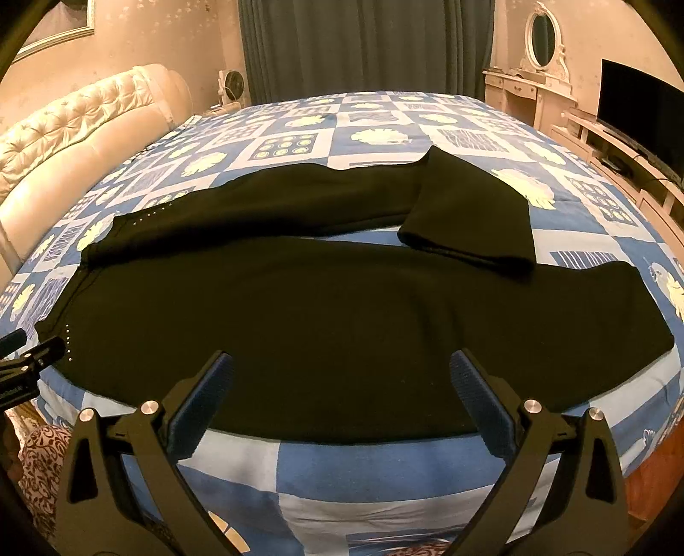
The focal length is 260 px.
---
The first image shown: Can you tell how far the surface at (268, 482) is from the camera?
roughly 11.9 cm
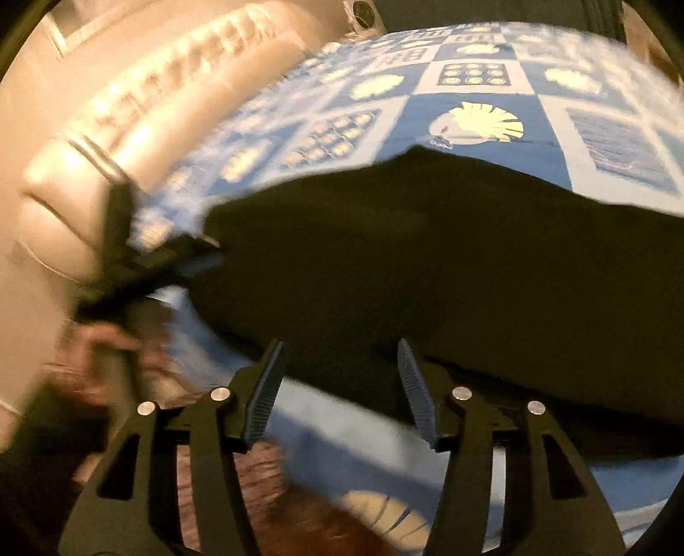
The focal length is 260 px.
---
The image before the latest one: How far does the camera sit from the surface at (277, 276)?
roughly 23.7 cm
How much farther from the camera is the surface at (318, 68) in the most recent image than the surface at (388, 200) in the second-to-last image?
57.4 cm
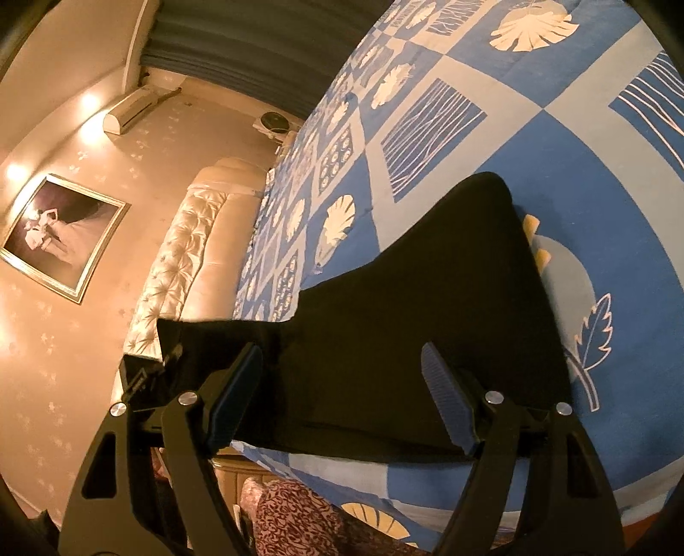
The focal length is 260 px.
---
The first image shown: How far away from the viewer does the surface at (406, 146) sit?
roughly 48.6 cm
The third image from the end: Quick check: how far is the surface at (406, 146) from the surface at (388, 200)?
roughly 26.3 cm
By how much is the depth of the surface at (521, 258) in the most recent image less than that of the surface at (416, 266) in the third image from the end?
10.0 cm
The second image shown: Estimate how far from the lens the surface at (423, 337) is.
roughly 15.0 cm
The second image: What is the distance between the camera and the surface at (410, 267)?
roughly 17.6 cm
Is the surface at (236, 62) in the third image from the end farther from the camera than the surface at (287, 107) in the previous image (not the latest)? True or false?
true
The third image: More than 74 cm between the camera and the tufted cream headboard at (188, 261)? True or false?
true
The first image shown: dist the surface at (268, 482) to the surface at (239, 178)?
roughly 40.3 cm
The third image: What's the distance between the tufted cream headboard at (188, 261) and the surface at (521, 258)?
roughly 159.5 cm
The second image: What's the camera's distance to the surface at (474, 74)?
roughly 35.3 cm
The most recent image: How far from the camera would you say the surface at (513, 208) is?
roughly 13.7 cm
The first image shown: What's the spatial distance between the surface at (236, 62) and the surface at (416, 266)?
roughly 322.3 cm
